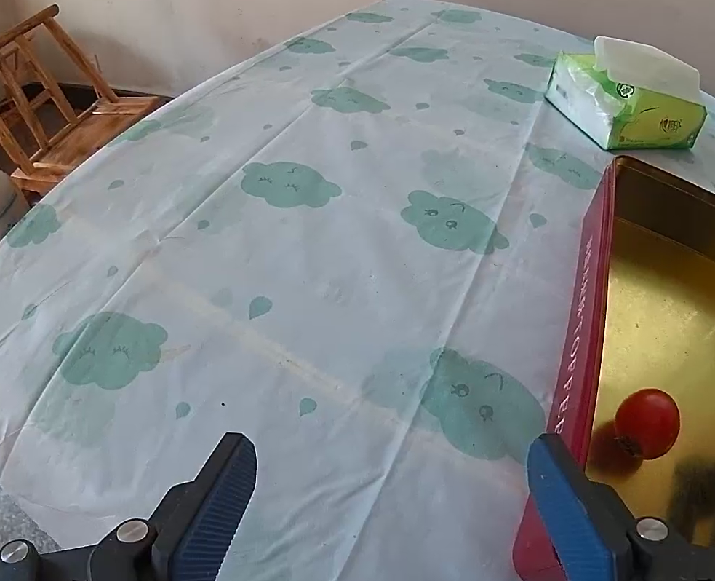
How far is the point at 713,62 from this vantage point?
0.56 m

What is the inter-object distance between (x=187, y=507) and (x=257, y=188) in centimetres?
23.4

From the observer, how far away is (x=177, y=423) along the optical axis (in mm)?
180

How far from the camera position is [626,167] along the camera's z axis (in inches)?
9.03

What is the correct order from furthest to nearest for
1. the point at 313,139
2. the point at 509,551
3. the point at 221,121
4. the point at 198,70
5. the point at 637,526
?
1. the point at 198,70
2. the point at 221,121
3. the point at 313,139
4. the point at 509,551
5. the point at 637,526

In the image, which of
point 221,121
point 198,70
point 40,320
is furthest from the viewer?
point 198,70

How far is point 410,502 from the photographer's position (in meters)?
0.16

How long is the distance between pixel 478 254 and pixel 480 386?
8.1 cm

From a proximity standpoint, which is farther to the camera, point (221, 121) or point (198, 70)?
point (198, 70)

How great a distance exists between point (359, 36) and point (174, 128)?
0.26 meters

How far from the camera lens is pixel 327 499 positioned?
0.523 ft

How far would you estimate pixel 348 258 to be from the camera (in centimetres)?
23.9

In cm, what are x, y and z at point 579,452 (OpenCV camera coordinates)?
(7.0, 5.1, 12.3)

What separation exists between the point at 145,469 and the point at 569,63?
421 mm

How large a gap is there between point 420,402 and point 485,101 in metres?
0.29

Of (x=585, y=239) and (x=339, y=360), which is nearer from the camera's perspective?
(x=339, y=360)

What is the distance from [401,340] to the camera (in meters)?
0.21

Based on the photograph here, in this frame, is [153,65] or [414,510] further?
[153,65]

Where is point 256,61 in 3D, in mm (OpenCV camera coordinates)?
(-110, -242, 422)

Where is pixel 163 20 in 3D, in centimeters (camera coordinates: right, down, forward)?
(-65.5, -89.7, 119.2)

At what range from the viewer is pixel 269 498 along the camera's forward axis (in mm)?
160

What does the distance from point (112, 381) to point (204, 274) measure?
0.08m

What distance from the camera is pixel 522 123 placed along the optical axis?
1.118 feet
